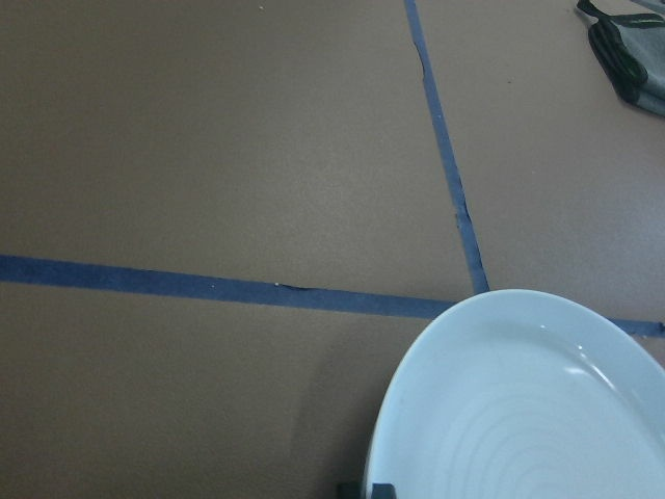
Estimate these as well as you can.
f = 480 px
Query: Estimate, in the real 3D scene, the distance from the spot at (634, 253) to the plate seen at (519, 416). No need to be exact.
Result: approx 6 in
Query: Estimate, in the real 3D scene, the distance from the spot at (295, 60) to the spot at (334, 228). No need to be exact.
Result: approx 4 in
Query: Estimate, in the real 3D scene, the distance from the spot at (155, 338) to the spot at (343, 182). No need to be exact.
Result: approx 5 in
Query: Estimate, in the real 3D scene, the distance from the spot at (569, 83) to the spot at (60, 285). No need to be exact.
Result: approx 15 in
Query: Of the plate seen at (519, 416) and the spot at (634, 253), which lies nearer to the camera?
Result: The plate seen at (519, 416) is closer to the camera.
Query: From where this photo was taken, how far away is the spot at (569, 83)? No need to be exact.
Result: The depth is 15 in.
